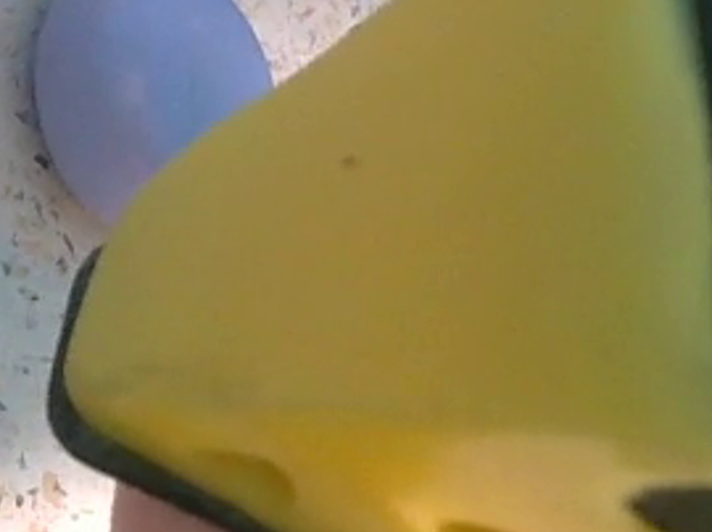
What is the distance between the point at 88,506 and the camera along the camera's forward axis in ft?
0.513

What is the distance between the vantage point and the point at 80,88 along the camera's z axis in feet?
0.498

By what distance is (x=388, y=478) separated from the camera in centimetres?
4.3

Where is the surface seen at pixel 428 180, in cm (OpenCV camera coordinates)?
(0.3, -0.4, 4.5)

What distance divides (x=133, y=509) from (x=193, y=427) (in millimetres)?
19

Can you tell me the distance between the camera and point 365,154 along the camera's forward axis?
0.155 feet

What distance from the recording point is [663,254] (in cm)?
3.9

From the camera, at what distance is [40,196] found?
159 mm

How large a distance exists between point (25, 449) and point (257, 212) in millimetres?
111

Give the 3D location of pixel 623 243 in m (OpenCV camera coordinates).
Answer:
(0.010, -0.001, 0.039)

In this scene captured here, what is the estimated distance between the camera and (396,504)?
44 millimetres

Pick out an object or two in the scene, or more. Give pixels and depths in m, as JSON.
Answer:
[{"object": "lilac case", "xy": [143, 106], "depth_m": 0.155}]

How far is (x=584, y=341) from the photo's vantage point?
0.038m
